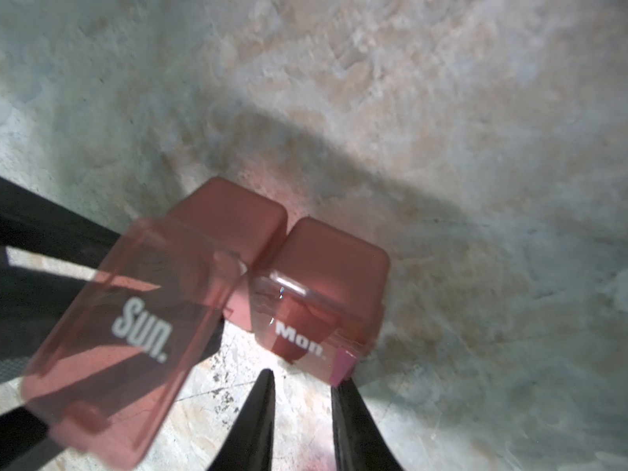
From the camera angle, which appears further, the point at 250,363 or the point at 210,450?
the point at 210,450

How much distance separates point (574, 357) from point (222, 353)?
11.4 cm

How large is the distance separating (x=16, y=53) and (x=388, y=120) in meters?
0.150

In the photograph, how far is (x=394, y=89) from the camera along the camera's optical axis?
70 millimetres

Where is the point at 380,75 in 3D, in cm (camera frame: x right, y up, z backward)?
(1.7, 3.9, -7.0)

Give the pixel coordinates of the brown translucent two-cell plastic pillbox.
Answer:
(322, 261)

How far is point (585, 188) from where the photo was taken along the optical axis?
6.6cm

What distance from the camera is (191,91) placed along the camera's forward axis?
8.4cm

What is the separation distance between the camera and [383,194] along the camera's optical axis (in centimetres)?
7.7

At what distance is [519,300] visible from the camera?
0.249 feet

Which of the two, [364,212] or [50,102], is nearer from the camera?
[364,212]

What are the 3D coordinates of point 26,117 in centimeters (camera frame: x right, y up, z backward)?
(-12.6, 4.8, -10.6)

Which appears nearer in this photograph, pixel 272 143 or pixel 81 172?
pixel 272 143

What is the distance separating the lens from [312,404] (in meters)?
0.103

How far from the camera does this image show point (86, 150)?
10.1 centimetres

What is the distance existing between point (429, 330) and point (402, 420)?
0.034m

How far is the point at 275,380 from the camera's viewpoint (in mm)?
105

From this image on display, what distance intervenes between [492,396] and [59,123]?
18.4cm
